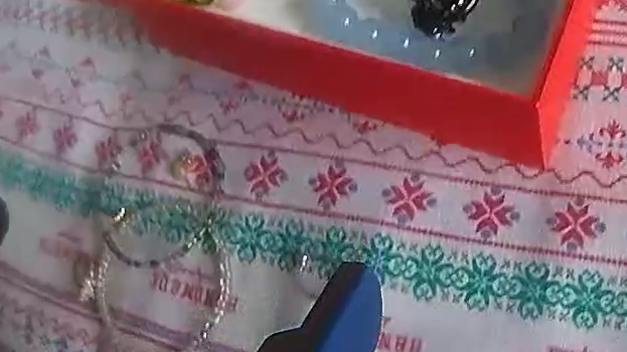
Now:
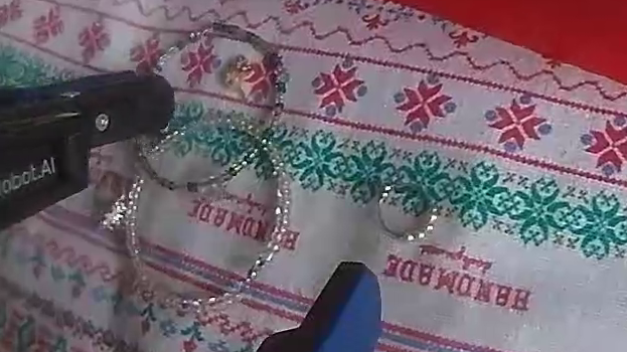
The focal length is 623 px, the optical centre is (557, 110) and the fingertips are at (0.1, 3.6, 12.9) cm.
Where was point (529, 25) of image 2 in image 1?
[415, 114]
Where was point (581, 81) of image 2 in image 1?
[464, 158]
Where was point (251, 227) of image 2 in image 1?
[201, 295]
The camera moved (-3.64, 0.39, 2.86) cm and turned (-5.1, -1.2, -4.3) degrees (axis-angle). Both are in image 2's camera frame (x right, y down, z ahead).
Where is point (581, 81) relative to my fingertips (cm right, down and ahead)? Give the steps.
Match in image 1: (464, 158)
Lens distortion: small
With the camera's turn undone = (464, 158) rotated by (5.1, 1.2, 4.3) degrees = (476, 96)
Shift in x = 476 - 581 = -105 px
Pixels from centre = 476 - 557 = -81 px
Depth = (focal length * move right - pixels from centre * move ahead) / shift = (623 * (-3.64) - (-81) * 2.86) / (-105) = (-2267.72 - (-231.66)) / (-105) = -2036.06 / (-105) = 19.4 cm
Right of the camera = (x - centre x) * depth / focal length = (581 - 557) * 19.4 / 623 = 0.7 cm
Down from the camera = (y - centre y) * depth / focal length = (81 - 110) * 19.4 / 623 = -0.9 cm
Offset = (right, down, depth) - fingertips = (0.7, -0.9, 19.4) - (0.1, 3.6, 12.9) = (0.6, -4.5, 6.5) cm
Between the fingers? no
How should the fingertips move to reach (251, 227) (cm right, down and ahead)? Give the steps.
Match in image 1: (201, 295)
Lens distortion: too large to triangulate
Depth ≈ 17.2 cm
Right of the camera ≈ -9.4 cm
Down from the camera ≈ 3.6 cm
Offset = (right, down, depth) - fingertips = (-9.4, 3.6, 17.2) - (0.1, 3.6, 12.9) = (-9.5, 0.0, 4.3) cm
Between the fingers? no
